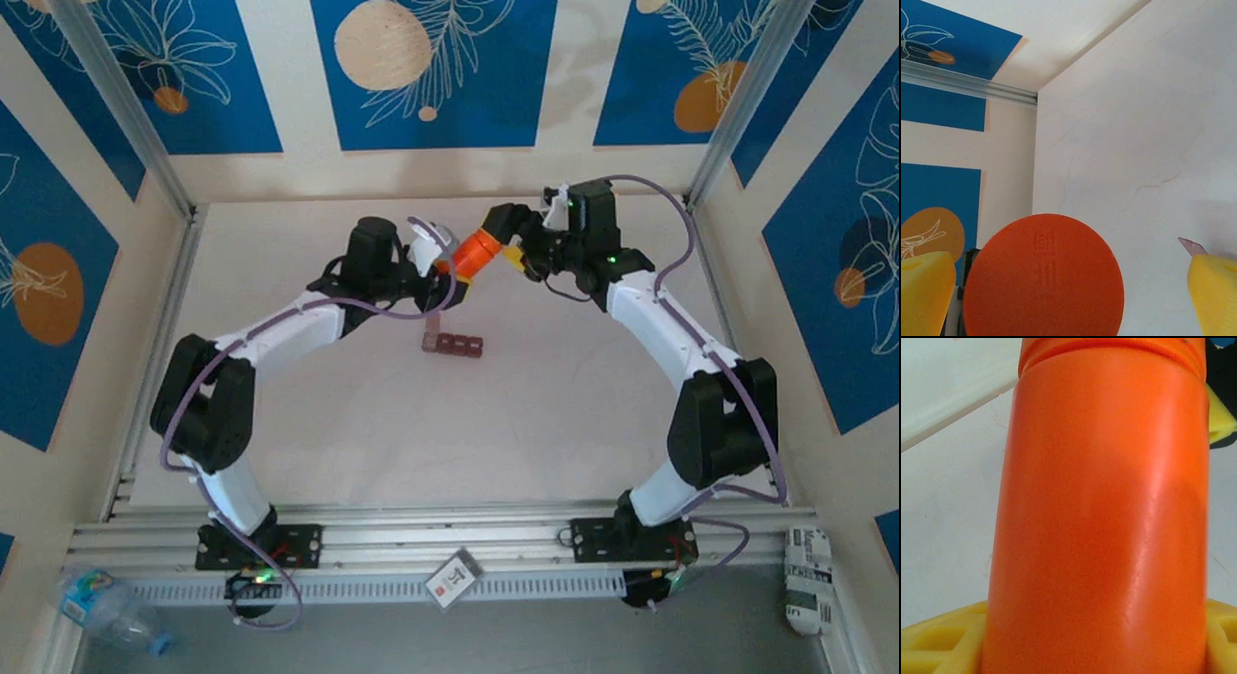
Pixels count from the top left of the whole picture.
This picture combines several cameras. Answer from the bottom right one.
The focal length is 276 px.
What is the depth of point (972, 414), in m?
0.493
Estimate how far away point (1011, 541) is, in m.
0.059
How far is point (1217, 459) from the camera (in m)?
0.484
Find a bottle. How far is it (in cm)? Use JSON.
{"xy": [1099, 513], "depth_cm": 5.4}
